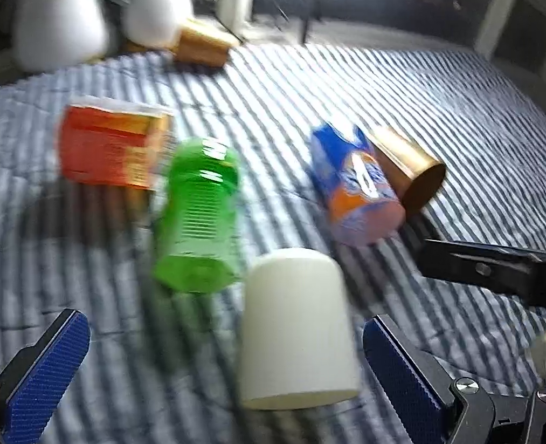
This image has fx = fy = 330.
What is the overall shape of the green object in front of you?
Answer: Roughly cylindrical
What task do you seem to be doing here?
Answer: Picking up objects from a table
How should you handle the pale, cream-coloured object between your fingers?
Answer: Close your fingers gently on both of its sides and lift it straight up.
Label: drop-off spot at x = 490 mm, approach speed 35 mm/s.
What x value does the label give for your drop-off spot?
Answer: The label gives an x value of 490 mm.
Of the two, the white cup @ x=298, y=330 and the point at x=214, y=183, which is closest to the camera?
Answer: white cup @ x=298, y=330
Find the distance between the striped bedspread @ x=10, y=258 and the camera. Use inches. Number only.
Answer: 9.1
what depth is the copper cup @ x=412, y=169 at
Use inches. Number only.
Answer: 12.2
